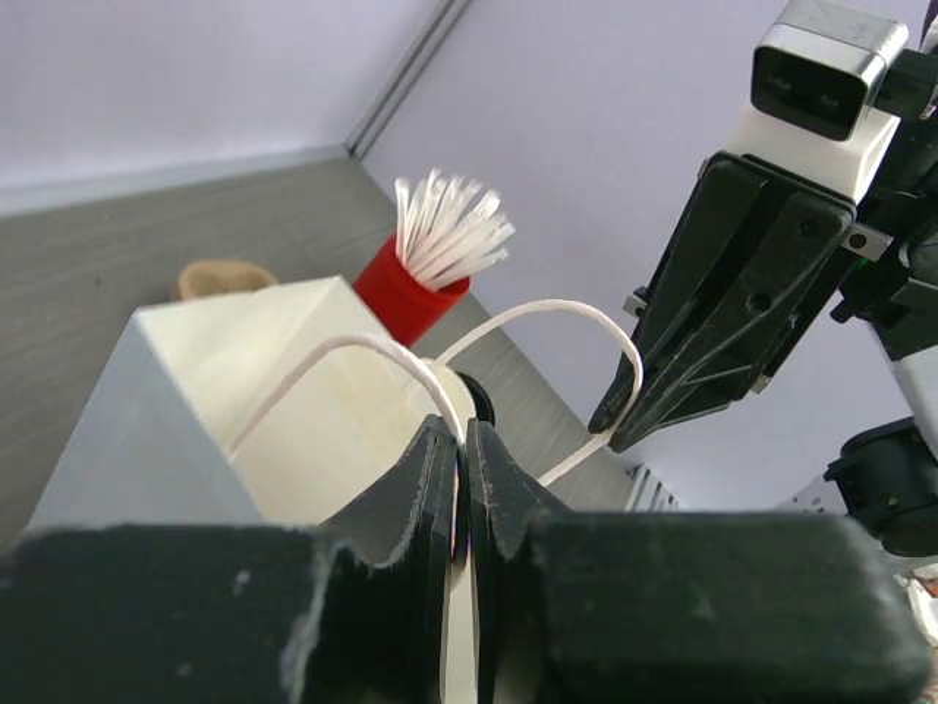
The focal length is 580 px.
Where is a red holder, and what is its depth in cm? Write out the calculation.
Pixel: (408, 308)
Edge pixels: (378, 254), (440, 316)
Size in pixels = √((440 - 378)² + (316 - 254)²) = 88 px
Physical size ≈ 9.6 cm
Depth = focal length · physical size / size in pixels = 580 · 9.6 / 88 = 63.3 cm
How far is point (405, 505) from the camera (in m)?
0.086
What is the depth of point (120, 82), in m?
0.546
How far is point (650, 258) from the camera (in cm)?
83.1
